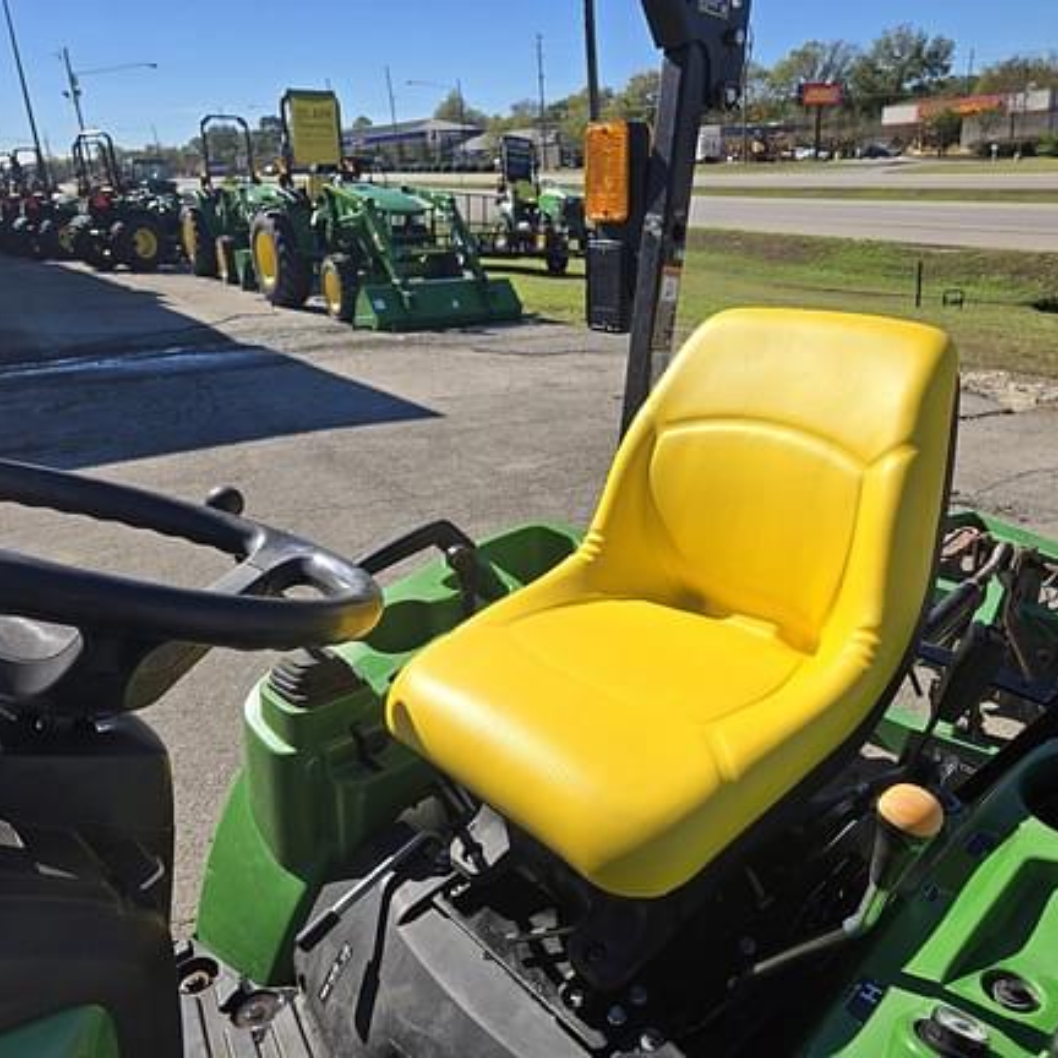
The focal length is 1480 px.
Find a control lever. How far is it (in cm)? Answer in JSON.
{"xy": [882, 875], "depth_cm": 123.1}
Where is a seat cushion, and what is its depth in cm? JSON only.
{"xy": [706, 603], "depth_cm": 136.8}
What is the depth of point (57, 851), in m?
1.227
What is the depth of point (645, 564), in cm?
137.7
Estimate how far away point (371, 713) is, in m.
1.368
